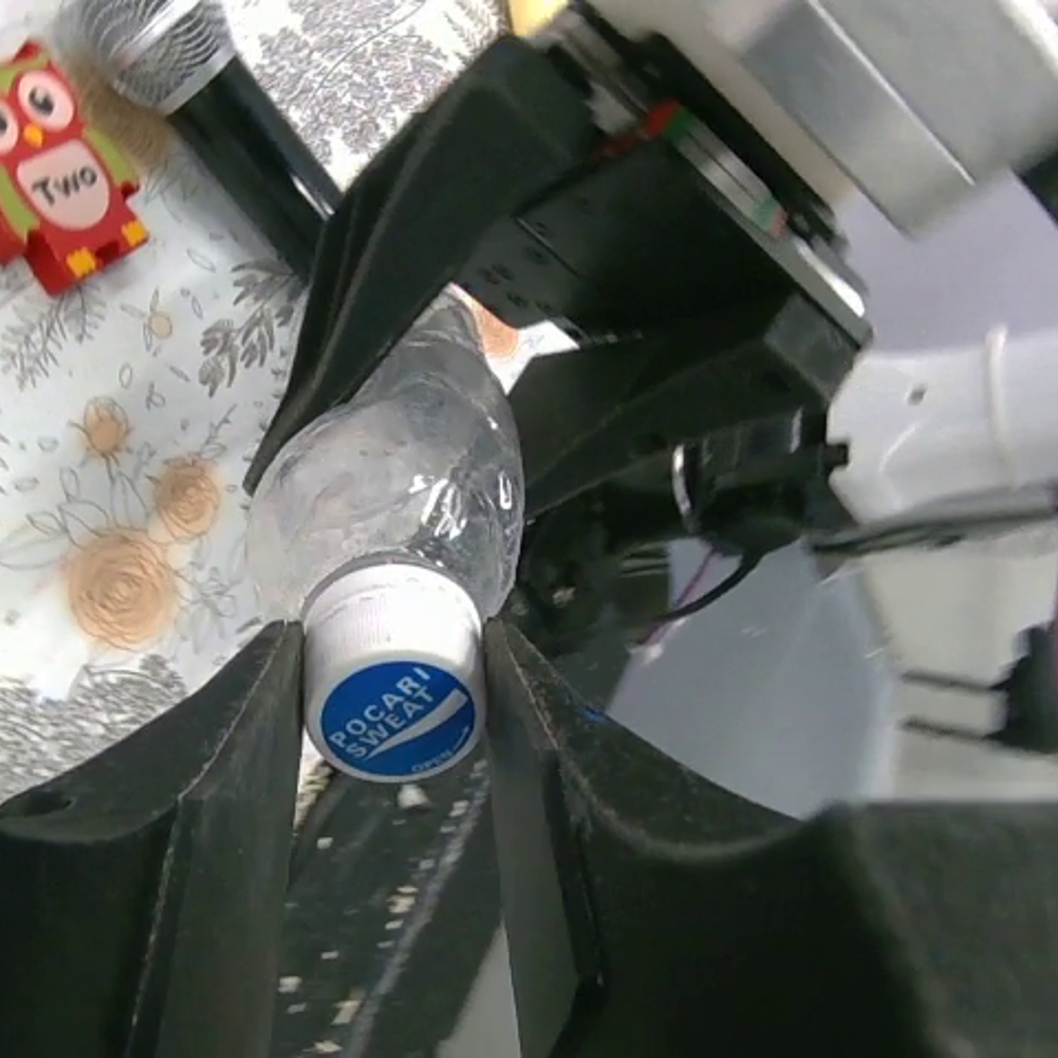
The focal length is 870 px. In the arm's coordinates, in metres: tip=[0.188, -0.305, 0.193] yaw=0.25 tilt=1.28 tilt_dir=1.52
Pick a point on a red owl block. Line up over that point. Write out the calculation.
Red owl block: at (47, 181)
Where the gripper would land: (12, 698)
Error right in the image: about -0.022 m (measured parallel to the ground, though from here the point appears right of the landing spot)
Error up in the image: about 0.158 m
Image right, in the arm's axes = (cos(yaw), sin(yaw)) = (cos(0.25), sin(0.25)) = (0.969, 0.247)
Image up, in the arm's axes = (-sin(yaw), cos(yaw)) = (-0.247, 0.969)
Move = error right * image right + error up * image up = -0.022 * (0.969, 0.247) + 0.158 * (-0.247, 0.969) = (-0.060, 0.148) m
New position = tip + move = (0.188, -0.305) + (-0.060, 0.148) = (0.128, -0.157) m
Distance to move = sqrt((-0.060)^2 + 0.148^2) = 0.160 m
Lined up to begin with (within 0.02 m)? 0.160 >= 0.02, so no
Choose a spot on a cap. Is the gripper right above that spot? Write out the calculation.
Cap: at (393, 666)
Where the gripper would land: (12, 698)
Error right in the image: about -0.014 m (measured parallel to the ground, though from here the point appears right of the landing spot)
Error up in the image: about -0.007 m (measured parallel to the ground, though from here the point appears above the landing spot)
Image right, in the arm's axes = (cos(yaw), sin(yaw)) = (cos(0.25), sin(0.25)) = (0.969, 0.247)
Image up, in the arm's axes = (-sin(yaw), cos(yaw)) = (-0.247, 0.969)
Move = error right * image right + error up * image up = -0.014 * (0.969, 0.247) + (-0.007) * (-0.247, 0.969) = (-0.012, -0.010) m
New position = tip + move = (0.188, -0.305) + (-0.012, -0.010) = (0.176, -0.315) m
Distance to move = sqrt((-0.012)^2 + (-0.010)^2) = 0.016 m
Lined up (within 0.02 m)? 0.016 < 0.02, so yes
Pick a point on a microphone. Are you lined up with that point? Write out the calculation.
Microphone: at (164, 54)
Where the gripper would land: (12, 698)
Error right in the image: about 0.001 m
Error up in the image: about 0.208 m
Image right, in the arm's axes = (cos(yaw), sin(yaw)) = (cos(0.25), sin(0.25)) = (0.969, 0.247)
Image up, in the arm's axes = (-sin(yaw), cos(yaw)) = (-0.247, 0.969)
Move = error right * image right + error up * image up = 0.001 * (0.969, 0.247) + 0.208 * (-0.247, 0.969) = (-0.050, 0.202) m
New position = tip + move = (0.188, -0.305) + (-0.050, 0.202) = (0.138, -0.103) m
Distance to move = sqrt((-0.050)^2 + 0.202^2) = 0.208 m
Lined up (within 0.02 m)? 0.208 >= 0.02, so no
